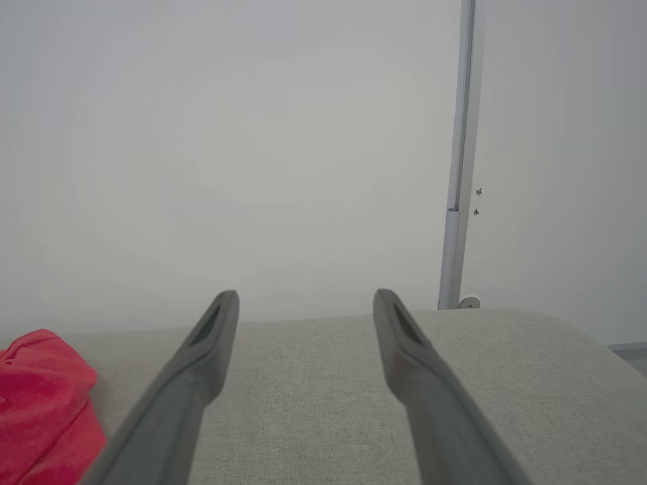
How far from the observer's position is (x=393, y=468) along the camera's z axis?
25.4 cm

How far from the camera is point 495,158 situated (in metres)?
0.605

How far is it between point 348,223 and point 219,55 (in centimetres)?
32.9

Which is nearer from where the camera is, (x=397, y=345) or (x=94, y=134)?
(x=397, y=345)

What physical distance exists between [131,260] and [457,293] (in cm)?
61.6

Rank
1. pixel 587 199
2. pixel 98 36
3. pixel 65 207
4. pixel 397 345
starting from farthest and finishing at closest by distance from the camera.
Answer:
1. pixel 587 199
2. pixel 65 207
3. pixel 98 36
4. pixel 397 345

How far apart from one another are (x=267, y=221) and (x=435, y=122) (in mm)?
315

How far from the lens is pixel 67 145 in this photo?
19.41 inches

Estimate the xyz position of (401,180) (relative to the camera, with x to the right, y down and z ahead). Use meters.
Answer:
(0.129, -0.103, 0.568)

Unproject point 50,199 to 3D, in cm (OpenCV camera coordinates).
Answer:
(-45.4, -7.2, 51.6)

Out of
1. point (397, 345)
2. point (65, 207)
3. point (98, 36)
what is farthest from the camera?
point (65, 207)

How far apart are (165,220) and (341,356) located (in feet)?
1.222

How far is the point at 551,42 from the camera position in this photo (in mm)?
547

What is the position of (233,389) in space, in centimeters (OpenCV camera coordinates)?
(-9.0, 14.8, 33.0)

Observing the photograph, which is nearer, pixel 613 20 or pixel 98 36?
pixel 98 36

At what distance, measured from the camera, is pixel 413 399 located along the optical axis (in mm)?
78

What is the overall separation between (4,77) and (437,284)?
0.792 m

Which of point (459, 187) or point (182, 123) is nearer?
point (182, 123)

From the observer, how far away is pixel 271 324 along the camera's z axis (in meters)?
0.458

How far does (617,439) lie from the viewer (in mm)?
273

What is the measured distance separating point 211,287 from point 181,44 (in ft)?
1.294

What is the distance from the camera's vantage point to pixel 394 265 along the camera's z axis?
0.618 meters

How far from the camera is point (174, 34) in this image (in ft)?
1.521
